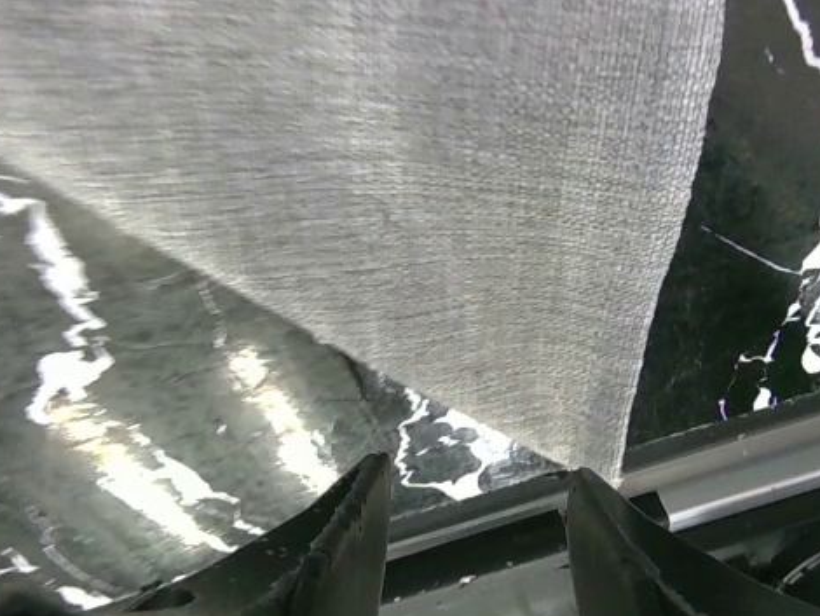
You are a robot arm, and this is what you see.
Operator: the depth at the cloth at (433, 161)? Tell me briefly.
Robot: I'd estimate 11.2 cm.
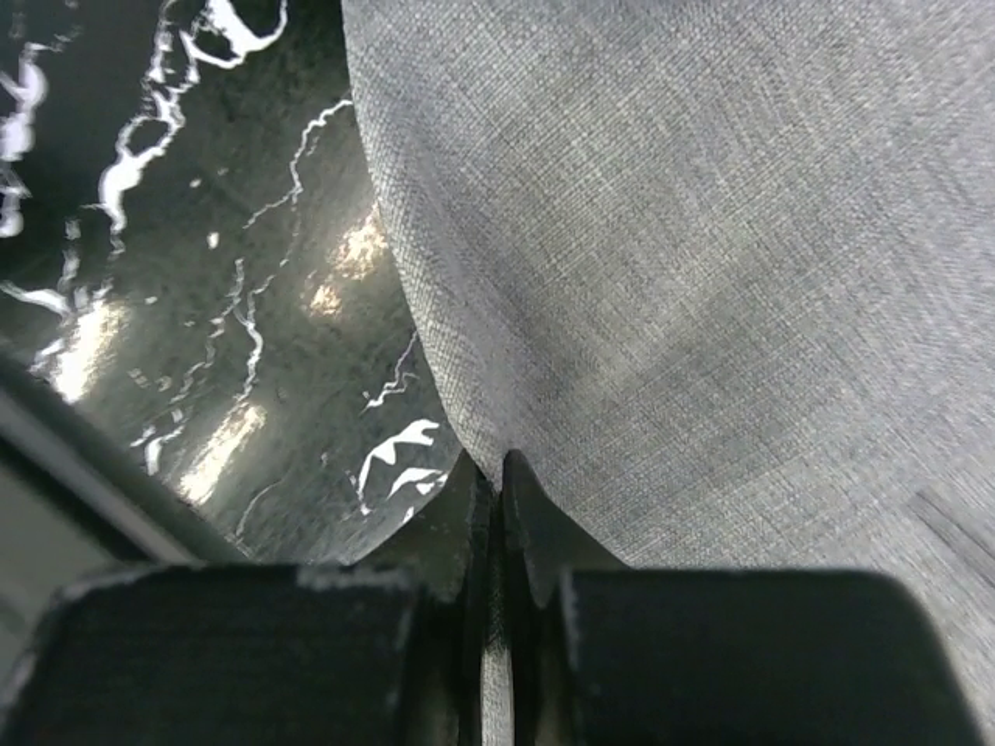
Operator: the depth at the cloth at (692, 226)? Tell me briefly.
Robot: I'd estimate 13.4 cm.
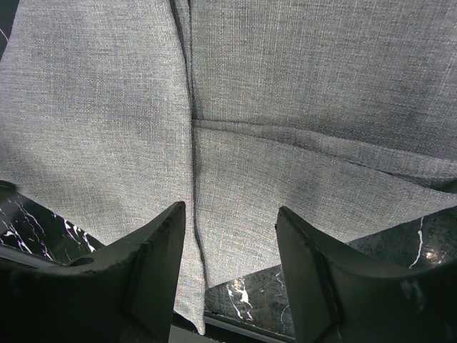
Operator: the depth at the cloth at (319, 103)? Tell me briefly.
Robot: I'd estimate 13.4 cm.
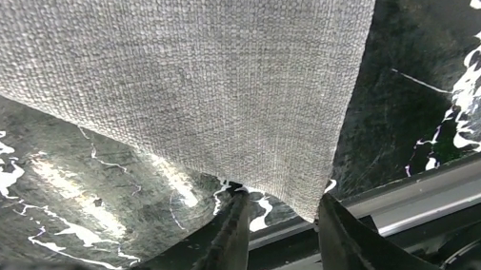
Operator: the depth at the cloth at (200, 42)? Tell me briefly.
Robot: I'd estimate 9.0 cm.
